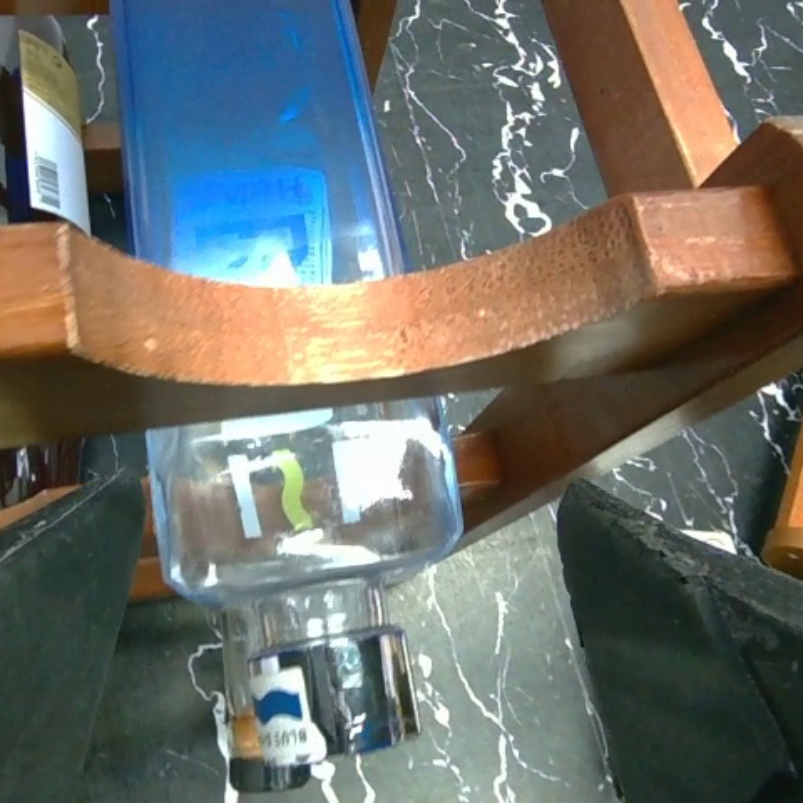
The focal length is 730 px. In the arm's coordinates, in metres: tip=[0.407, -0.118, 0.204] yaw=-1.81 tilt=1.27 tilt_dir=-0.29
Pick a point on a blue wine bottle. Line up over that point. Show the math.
Blue wine bottle: at (248, 201)
Where the gripper would land: (345, 494)
Error right in the image ~ -0.024 m
Error up in the image ~ 0.065 m
Image right, in the arm's axes = (cos(yaw), sin(yaw)) = (cos(-1.81), sin(-1.81)) = (-0.237, -0.972)
Image up, in the arm's axes = (-sin(yaw), cos(yaw)) = (0.972, -0.237)
Move = error right * image right + error up * image up = -0.024 * (-0.237, -0.972) + 0.065 * (0.972, -0.237) = (0.069, 0.008) m
Target = tip + move = (0.407, -0.118) + (0.069, 0.008) = (0.476, -0.110) m
Distance to move = sqrt(0.069**2 + 0.008**2) = 0.069 m
Already lined up (within 0.02 m)? 0.069 >= 0.02, so no
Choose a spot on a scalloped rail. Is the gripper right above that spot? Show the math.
Scalloped rail: at (211, 327)
Where the gripper would land: (345, 494)
Error right in the image ~ -0.027 m
Error up in the image ~ 0.006 m
Image right, in the arm's axes = (cos(yaw), sin(yaw)) = (cos(-1.81), sin(-1.81)) = (-0.237, -0.972)
Image up, in the arm's axes = (-sin(yaw), cos(yaw)) = (0.972, -0.237)
Move = error right * image right + error up * image up = -0.027 * (-0.237, -0.972) + 0.006 * (0.972, -0.237) = (0.012, 0.025) m
Target = tip + move = (0.407, -0.118) + (0.012, 0.025) = (0.419, -0.093) m
Distance to move = sqrt(0.012**2 + 0.025**2) = 0.028 m
Lined up (within 0.02 m)? 0.028 >= 0.02, so no
